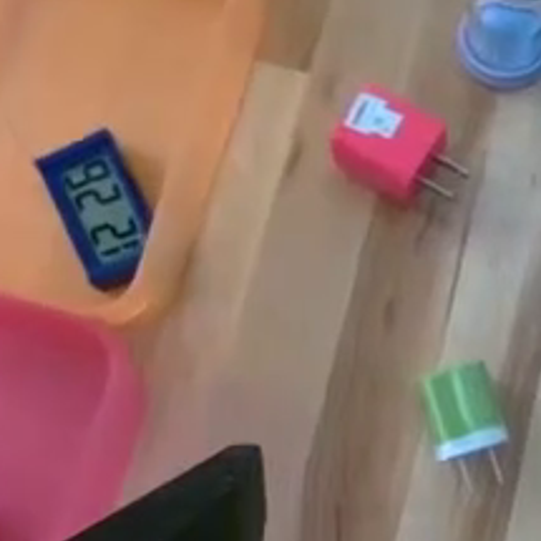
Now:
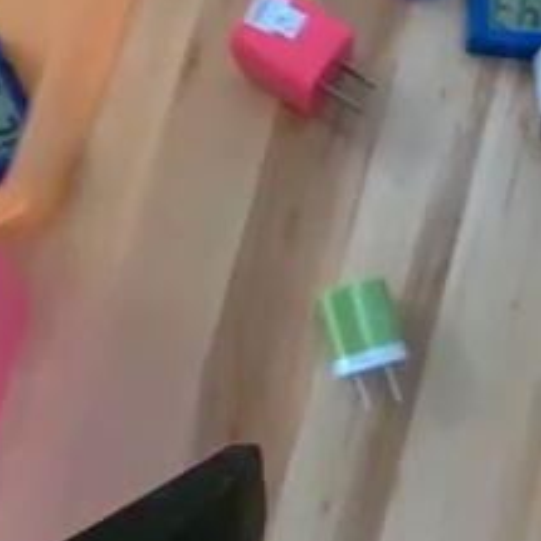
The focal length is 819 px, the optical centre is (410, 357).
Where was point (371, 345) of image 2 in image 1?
[472, 429]
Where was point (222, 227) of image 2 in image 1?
[325, 317]
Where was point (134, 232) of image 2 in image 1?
[243, 324]
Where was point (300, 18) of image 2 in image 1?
[396, 119]
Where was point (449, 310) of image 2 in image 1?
out of view
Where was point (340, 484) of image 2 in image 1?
out of view
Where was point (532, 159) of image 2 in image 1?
out of view
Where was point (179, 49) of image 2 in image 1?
[282, 150]
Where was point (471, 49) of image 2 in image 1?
out of view
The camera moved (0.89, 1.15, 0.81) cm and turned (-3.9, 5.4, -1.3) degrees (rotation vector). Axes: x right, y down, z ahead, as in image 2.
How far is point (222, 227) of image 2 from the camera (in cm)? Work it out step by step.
Same point in image 1: (325, 317)
Lens distortion: small
Without the rotation = (325, 317) rotated by (3.9, -5.4, 1.3) degrees = (247, 257)
Disparity in y = 257 − 227 = 30 px
Pixels from centre = 257 − 357 = -100 px
Depth = (focal length × move down − pixels from centre × move ahead) ÷ disparity = (819 × 1.15 − (-100) × 0.81) ÷ 30 = (941.85 − (-81)) ÷ 30 = 1022.85 ÷ 30 = 34.1 cm
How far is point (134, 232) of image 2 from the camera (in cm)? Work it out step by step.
Same point in image 1: (243, 324)
Lens distortion: small
Without the rotation = (243, 324) rotated by (3.9, -5.4, 1.3) degrees = (161, 262)
Disparity in y = 262 − 232 = 30 px
Pixels from centre = 262 − 357 = -95 px
Depth = (focal length × move down − pixels from centre × move ahead) ÷ disparity = (819 × 1.15 − (-95) × 0.81) ÷ 30 = (941.85 − (-76.95)) ÷ 30 = 1018.8 ÷ 30 = 34.0 cm
